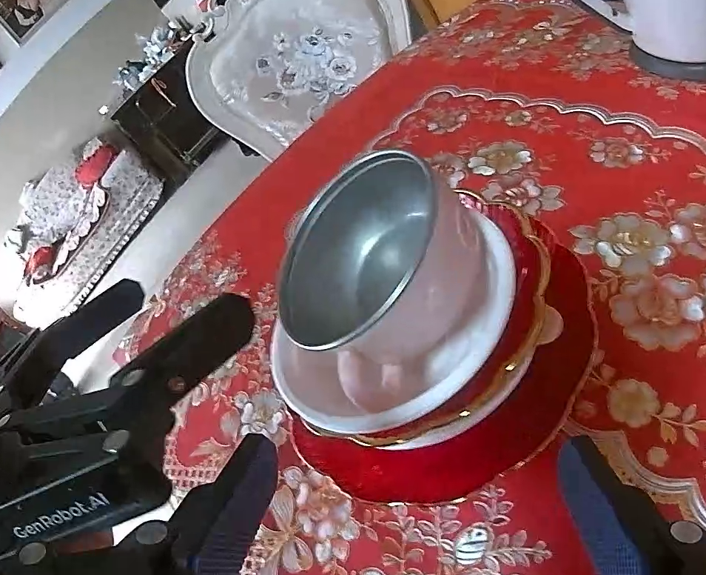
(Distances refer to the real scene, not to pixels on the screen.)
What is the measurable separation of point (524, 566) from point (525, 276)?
0.510 feet

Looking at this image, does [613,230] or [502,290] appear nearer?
[502,290]

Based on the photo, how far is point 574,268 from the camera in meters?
0.230

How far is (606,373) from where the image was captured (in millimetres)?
235

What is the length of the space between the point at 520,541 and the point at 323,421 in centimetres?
12.9

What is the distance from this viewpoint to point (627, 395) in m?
0.221

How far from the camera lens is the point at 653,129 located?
0.318 m

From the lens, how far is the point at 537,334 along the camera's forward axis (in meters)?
0.197

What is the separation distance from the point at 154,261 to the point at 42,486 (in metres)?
2.945

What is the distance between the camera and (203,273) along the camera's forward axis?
0.568 m

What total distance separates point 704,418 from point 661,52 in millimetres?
366

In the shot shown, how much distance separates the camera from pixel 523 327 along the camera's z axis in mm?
192

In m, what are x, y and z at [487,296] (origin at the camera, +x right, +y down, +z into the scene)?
(0.056, 0.004, 0.186)

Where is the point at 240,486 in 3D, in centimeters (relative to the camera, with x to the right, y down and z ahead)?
(-2.7, 4.5, 9.6)

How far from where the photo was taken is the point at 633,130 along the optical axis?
1.082 feet

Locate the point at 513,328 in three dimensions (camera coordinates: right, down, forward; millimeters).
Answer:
(70, 18, 190)

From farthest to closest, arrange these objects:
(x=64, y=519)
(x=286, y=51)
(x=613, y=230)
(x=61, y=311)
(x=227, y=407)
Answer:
(x=61, y=311)
(x=286, y=51)
(x=227, y=407)
(x=613, y=230)
(x=64, y=519)

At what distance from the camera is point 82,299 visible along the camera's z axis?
122.98 inches

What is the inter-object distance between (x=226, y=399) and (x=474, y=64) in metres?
0.498

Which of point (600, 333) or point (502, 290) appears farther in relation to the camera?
point (600, 333)

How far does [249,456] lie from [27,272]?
13.042 feet

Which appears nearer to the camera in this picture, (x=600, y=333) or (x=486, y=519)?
(x=486, y=519)

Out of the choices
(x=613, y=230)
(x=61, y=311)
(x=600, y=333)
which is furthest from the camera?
(x=61, y=311)
